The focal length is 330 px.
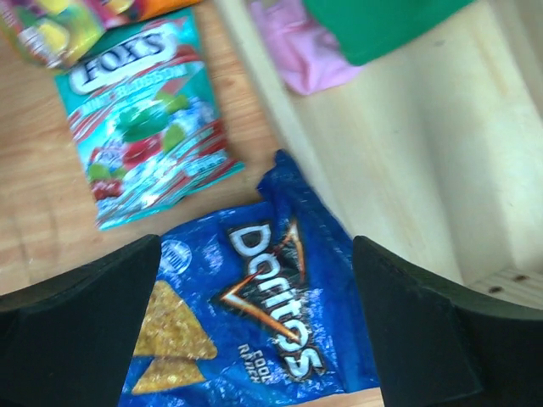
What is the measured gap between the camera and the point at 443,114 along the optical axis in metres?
0.291

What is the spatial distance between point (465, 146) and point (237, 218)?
0.211 meters

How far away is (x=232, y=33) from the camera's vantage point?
0.825 feet

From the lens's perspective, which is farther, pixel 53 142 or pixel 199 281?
pixel 53 142

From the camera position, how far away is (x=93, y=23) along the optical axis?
24.9 cm

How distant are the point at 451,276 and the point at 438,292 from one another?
0.245 meters

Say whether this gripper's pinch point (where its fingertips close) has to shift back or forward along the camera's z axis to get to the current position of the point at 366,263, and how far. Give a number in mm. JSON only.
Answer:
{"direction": "back", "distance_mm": 21}

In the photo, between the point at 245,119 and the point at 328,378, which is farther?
the point at 245,119

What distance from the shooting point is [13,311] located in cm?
6.6

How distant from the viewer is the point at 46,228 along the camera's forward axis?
29.5 centimetres

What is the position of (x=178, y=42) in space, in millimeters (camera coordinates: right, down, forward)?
(-76, -133, 275)

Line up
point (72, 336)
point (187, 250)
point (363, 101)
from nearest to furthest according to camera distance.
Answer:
point (72, 336), point (187, 250), point (363, 101)

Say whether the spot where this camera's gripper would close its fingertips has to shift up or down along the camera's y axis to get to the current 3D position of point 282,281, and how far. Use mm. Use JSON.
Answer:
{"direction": "down", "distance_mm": 46}

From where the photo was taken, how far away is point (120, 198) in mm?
273

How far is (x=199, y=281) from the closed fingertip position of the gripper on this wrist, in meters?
0.133

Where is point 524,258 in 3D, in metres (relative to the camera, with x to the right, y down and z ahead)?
(0.228, 0.051, 0.292)

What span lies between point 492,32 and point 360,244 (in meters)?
0.278

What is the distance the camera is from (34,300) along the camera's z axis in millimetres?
76

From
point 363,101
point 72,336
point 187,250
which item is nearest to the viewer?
point 72,336

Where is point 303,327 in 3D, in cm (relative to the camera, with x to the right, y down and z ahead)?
(2.8, 10.2, 26.6)

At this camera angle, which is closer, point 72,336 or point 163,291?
point 72,336

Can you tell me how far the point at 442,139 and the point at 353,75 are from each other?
0.097 metres

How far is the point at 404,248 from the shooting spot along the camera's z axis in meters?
0.292

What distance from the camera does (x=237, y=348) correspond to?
0.262m

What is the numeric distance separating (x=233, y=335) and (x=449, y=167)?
235 millimetres

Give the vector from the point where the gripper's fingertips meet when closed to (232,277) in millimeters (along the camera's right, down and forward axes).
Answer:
(-24, 42, 118)

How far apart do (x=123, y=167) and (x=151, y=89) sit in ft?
0.224
